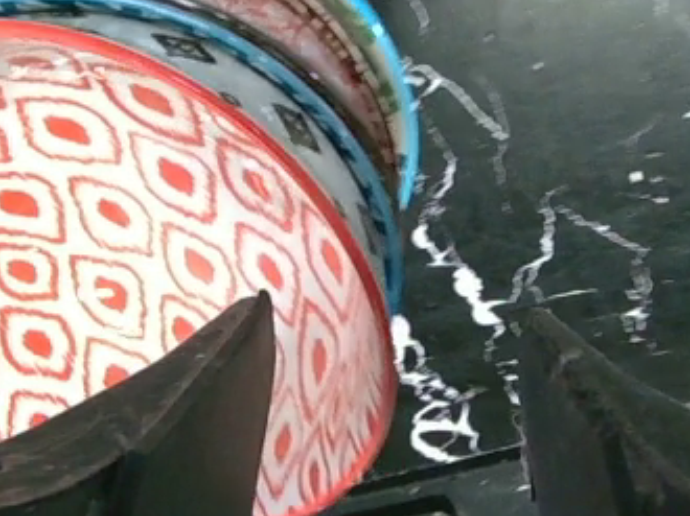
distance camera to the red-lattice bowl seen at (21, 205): 18.5 cm.
